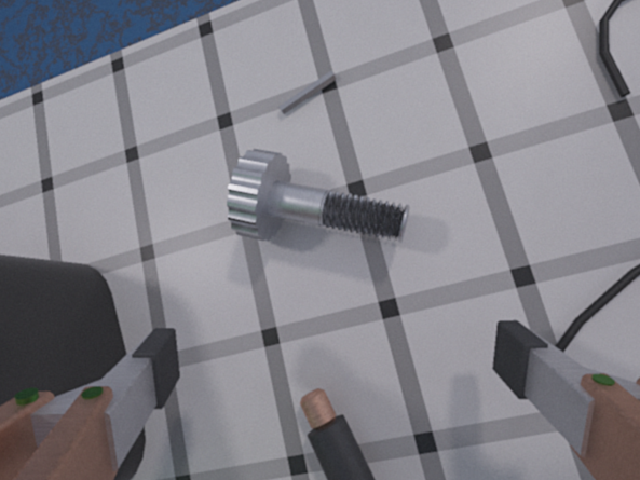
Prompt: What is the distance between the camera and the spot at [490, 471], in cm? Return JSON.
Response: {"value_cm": 15.1}

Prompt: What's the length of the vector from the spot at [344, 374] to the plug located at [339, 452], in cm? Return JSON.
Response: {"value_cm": 3.1}

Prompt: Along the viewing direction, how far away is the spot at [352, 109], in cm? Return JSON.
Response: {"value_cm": 18.6}

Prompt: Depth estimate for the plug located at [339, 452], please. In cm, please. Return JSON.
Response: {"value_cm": 14.8}

